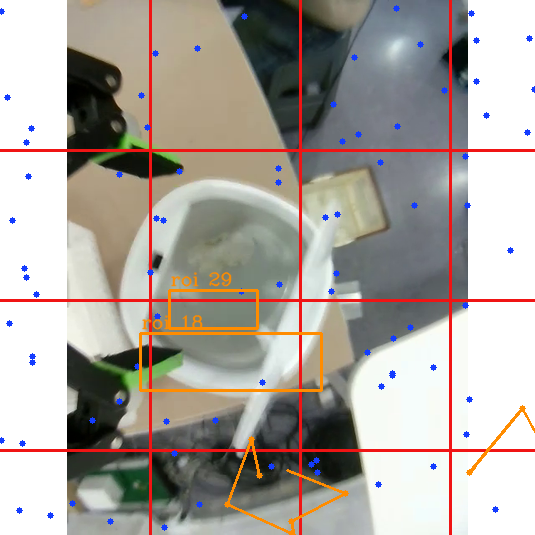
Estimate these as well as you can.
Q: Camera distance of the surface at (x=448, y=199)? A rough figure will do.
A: Around 127 centimeters.
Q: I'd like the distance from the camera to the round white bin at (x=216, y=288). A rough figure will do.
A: Around 30 centimeters.
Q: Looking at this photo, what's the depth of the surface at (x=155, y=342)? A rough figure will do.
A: Around 20 centimeters.
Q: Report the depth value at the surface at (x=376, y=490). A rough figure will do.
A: Around 34 centimeters.
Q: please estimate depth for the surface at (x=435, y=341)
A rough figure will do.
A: Around 34 centimeters.
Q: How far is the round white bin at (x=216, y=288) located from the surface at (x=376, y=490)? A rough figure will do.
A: Around 38 centimeters.
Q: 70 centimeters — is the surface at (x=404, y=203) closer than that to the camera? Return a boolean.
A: False
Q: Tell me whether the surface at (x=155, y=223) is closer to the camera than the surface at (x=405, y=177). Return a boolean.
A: True
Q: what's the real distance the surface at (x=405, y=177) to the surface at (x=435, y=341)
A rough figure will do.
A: Around 113 centimeters.
